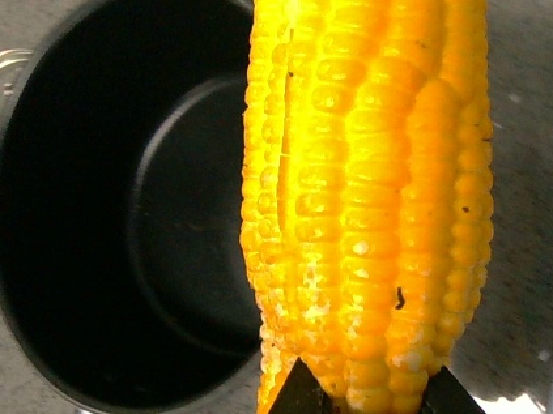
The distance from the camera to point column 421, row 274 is 3.1 in.
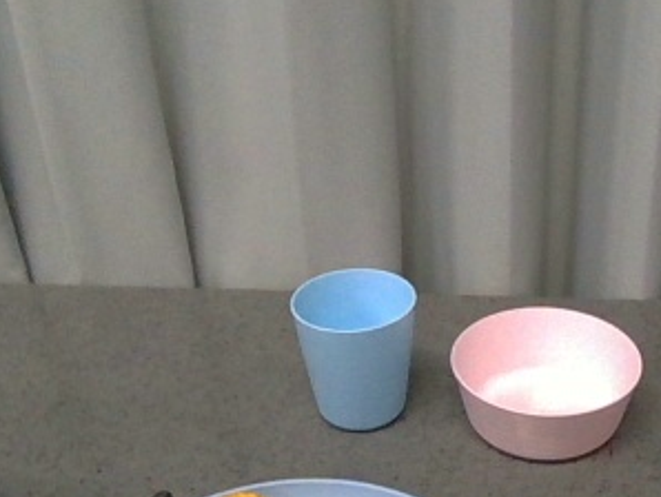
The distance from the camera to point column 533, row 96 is 25.7 in.
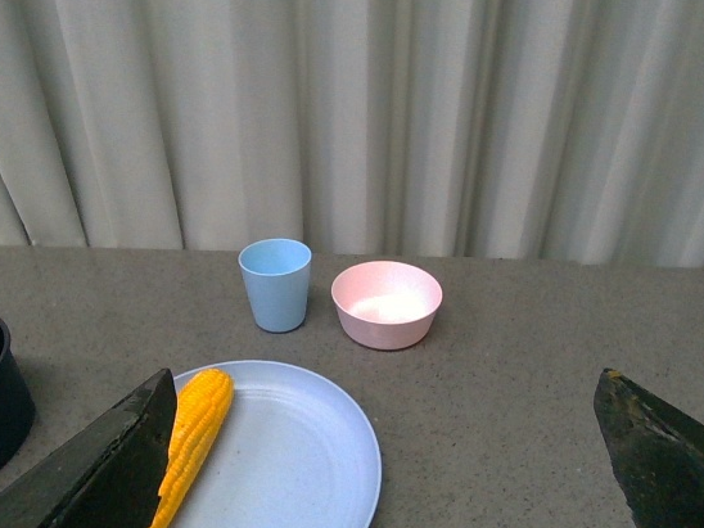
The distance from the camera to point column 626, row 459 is 3.6 in.
